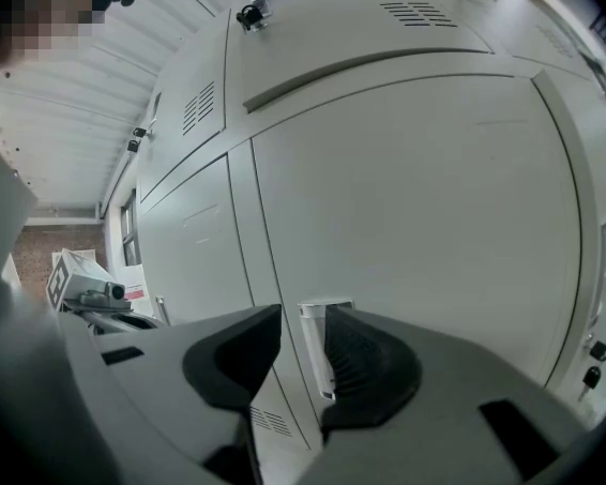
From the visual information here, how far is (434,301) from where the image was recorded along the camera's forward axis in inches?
3.45

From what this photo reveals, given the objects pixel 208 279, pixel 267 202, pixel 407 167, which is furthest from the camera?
pixel 208 279

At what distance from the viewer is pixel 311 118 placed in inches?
4.13

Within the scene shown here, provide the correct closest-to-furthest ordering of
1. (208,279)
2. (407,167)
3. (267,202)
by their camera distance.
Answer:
1. (407,167)
2. (267,202)
3. (208,279)

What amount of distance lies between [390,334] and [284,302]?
0.085 meters

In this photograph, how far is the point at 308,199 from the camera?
113mm

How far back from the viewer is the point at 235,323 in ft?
0.244

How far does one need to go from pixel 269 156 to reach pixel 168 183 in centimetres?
17.7

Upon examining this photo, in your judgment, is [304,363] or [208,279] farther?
[208,279]

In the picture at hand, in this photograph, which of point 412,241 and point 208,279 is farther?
point 208,279

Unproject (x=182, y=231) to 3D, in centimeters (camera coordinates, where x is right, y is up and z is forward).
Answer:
(-14.9, 1.1, 17.4)

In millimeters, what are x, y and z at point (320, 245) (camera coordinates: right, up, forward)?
(12, -2, 113)

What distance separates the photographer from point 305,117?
0.349 ft

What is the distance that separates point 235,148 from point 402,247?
0.164 meters

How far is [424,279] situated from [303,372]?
13.0 centimetres

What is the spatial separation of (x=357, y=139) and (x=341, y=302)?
115mm

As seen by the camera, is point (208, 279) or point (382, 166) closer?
point (382, 166)

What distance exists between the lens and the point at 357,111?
0.303 ft

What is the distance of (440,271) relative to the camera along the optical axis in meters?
0.085

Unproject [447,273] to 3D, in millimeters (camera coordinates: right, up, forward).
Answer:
(93, -22, 83)

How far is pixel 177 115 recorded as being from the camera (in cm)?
17.5

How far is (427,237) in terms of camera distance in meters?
0.086

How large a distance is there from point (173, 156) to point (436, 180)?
299 mm
